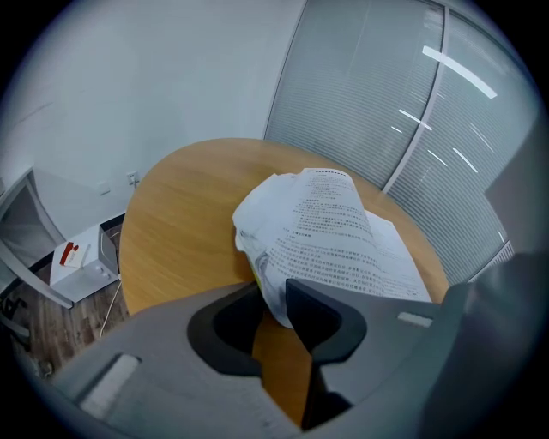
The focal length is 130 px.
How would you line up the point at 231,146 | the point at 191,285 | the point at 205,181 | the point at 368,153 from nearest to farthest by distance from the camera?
the point at 191,285 → the point at 205,181 → the point at 231,146 → the point at 368,153

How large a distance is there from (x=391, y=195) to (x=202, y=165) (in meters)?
1.001

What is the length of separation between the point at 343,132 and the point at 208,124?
1.075 meters

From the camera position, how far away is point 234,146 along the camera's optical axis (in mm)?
416

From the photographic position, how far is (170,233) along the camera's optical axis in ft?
0.405

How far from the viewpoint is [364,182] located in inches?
21.98

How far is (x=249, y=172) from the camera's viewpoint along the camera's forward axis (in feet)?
0.911

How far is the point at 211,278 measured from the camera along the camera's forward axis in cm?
10.7

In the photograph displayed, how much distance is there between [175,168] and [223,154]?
0.473ft

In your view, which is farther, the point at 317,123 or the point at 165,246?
the point at 317,123

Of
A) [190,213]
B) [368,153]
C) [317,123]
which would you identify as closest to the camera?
[190,213]

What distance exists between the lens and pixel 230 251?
133 mm

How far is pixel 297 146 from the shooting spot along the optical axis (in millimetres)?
963

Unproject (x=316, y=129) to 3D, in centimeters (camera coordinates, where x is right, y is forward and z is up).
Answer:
(31.5, 81.3, 65.3)

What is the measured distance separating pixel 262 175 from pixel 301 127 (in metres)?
0.890

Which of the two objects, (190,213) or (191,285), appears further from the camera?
(190,213)

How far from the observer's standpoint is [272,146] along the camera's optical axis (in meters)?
0.561

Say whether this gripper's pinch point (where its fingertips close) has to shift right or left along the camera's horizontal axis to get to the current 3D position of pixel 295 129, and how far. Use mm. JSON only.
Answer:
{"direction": "right", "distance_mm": 165}

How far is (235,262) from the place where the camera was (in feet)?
0.411

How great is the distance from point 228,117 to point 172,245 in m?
1.330

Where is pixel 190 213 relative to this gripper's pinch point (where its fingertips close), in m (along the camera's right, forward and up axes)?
(-0.117, 0.043, 0.061)

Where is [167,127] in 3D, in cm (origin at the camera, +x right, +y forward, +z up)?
(-79.8, 68.4, 68.9)

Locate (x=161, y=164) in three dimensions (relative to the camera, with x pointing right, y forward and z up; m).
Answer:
(-0.248, 0.220, 0.121)

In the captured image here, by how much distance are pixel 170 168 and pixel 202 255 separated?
8.74 inches

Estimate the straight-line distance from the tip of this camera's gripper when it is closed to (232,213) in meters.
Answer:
0.110

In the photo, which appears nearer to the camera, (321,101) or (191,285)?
(191,285)
